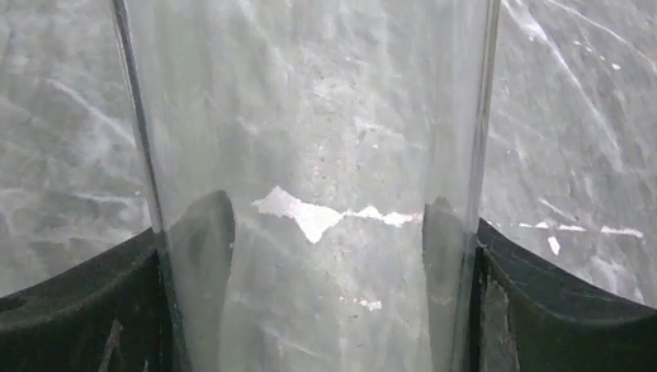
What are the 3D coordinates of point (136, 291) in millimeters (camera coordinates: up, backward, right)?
(-16, -87, -29)

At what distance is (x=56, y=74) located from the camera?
0.656ft

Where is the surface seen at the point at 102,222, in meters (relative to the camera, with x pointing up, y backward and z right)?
(-0.012, -0.194, -0.078)

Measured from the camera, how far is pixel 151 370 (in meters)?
0.092

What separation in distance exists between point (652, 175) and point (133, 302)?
1.006 feet

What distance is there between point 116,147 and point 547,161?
203mm

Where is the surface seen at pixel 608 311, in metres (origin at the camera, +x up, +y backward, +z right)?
(-0.016, -0.070, 0.036)

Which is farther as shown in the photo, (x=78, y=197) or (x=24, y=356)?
(x=78, y=197)

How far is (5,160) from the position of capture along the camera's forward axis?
0.615 feet

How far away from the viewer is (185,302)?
0.109m

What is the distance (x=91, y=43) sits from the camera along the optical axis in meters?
0.207

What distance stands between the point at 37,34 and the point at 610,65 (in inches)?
11.73

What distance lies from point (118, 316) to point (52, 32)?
161 millimetres

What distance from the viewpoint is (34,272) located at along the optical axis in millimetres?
183

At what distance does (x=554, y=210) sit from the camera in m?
0.270

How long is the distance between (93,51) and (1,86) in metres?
0.033

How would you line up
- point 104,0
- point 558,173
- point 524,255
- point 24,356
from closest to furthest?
point 24,356 → point 524,255 → point 104,0 → point 558,173

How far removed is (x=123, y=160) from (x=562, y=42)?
243 millimetres

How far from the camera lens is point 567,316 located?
2.56 inches

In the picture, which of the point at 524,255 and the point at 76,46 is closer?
the point at 524,255

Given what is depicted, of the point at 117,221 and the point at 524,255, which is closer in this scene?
the point at 524,255

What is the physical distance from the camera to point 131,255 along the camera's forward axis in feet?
0.336

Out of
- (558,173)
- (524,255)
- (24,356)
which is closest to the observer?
(24,356)
